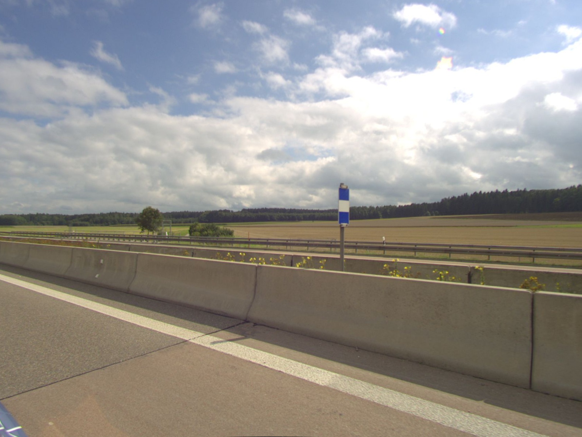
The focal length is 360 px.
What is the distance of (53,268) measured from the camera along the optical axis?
10.3 meters

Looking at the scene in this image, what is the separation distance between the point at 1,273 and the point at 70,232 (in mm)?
52228

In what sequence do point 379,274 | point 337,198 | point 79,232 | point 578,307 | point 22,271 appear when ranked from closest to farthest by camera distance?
point 578,307, point 337,198, point 379,274, point 22,271, point 79,232

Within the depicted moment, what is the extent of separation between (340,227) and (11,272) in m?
11.2

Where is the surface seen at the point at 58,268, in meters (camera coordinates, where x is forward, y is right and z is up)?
(10.14, -6.70, -1.39)

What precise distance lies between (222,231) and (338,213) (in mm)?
67115

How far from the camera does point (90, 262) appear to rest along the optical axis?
8871 mm

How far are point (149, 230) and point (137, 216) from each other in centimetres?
411

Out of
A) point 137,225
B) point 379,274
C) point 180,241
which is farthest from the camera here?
point 137,225

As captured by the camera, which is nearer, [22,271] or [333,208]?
[333,208]

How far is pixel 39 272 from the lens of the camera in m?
10.7

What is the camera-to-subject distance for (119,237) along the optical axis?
44.1 meters

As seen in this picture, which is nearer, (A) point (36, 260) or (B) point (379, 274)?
(B) point (379, 274)

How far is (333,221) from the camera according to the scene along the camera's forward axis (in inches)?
217

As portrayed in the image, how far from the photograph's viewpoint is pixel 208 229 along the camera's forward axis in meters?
75.9

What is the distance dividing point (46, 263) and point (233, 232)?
59.2 m

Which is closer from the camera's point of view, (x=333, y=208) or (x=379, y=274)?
(x=333, y=208)

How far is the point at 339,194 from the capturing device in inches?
217

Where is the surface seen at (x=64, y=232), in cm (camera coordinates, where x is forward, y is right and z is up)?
(5752, -3687, -225)

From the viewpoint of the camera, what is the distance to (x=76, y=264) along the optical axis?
9.43 metres

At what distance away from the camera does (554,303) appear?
3.37 m

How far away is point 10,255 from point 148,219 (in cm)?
6769

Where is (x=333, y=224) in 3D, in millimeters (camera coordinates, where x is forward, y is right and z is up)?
(5510, 637, -82)
